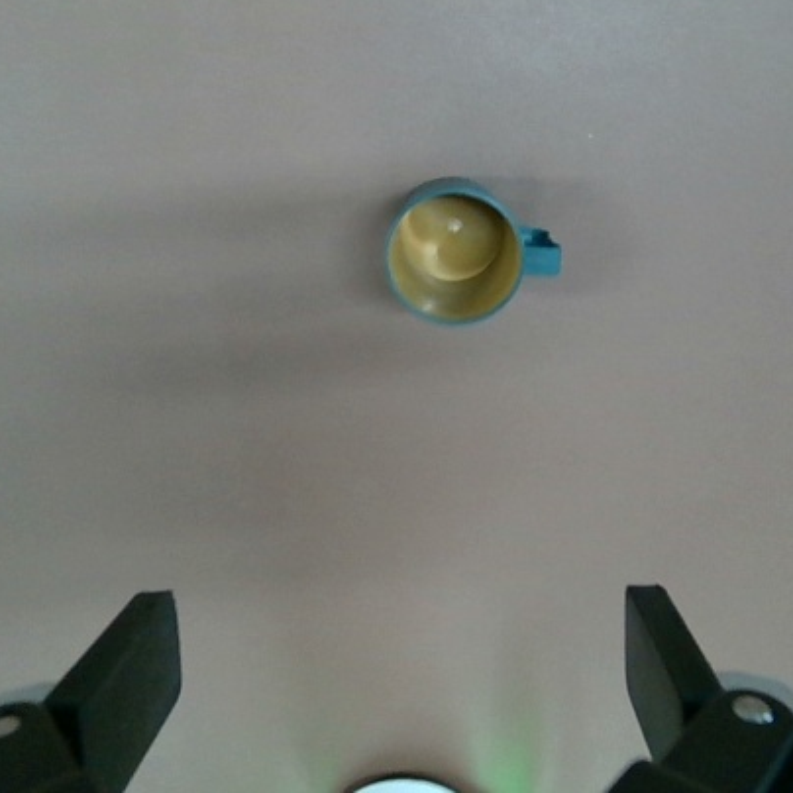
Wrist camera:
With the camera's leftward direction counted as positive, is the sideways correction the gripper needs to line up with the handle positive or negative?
negative
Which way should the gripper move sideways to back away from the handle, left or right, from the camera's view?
left
